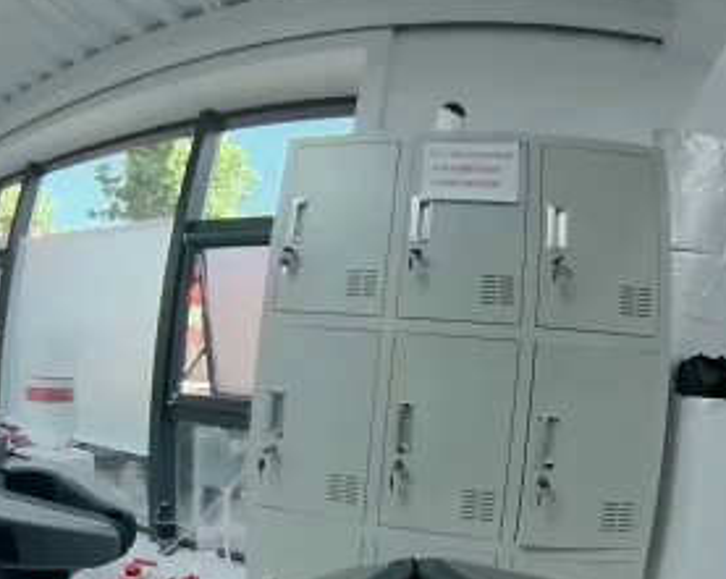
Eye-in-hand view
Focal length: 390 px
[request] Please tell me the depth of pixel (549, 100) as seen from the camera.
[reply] 139.7 cm.
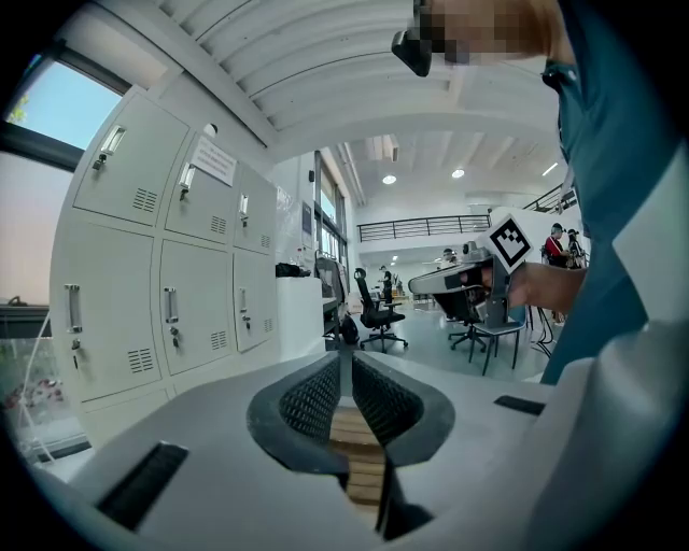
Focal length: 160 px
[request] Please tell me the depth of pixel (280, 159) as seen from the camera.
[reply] 162.4 cm.
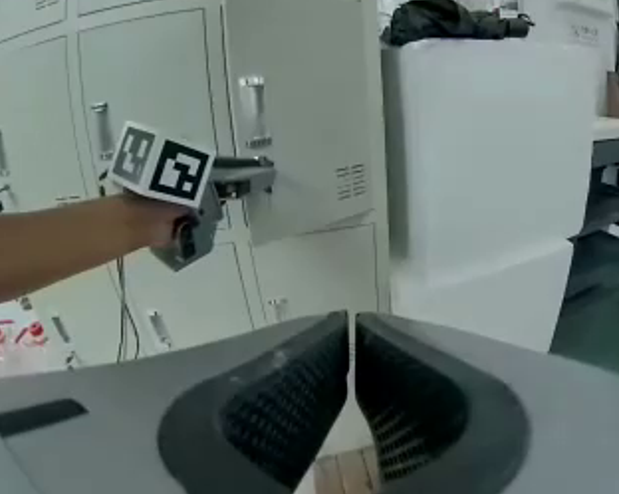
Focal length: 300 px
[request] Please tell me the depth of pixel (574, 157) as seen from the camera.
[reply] 56.1 cm.
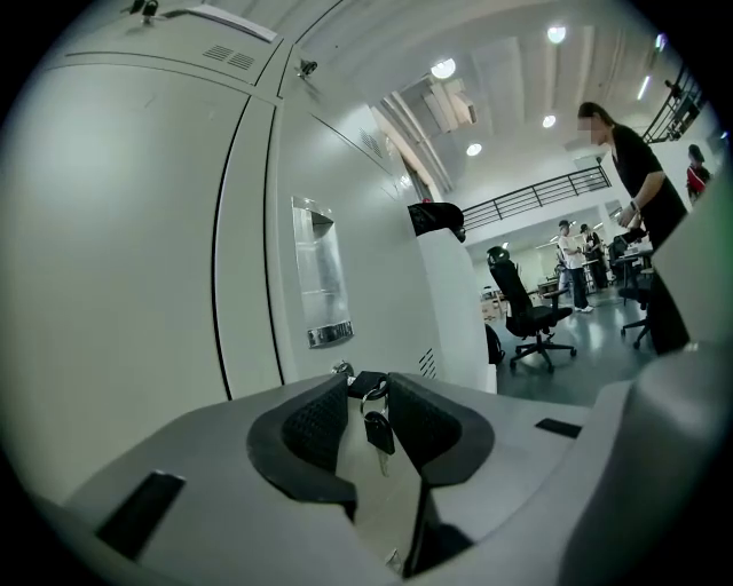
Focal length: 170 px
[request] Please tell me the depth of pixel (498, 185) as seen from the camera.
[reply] 479.0 cm.
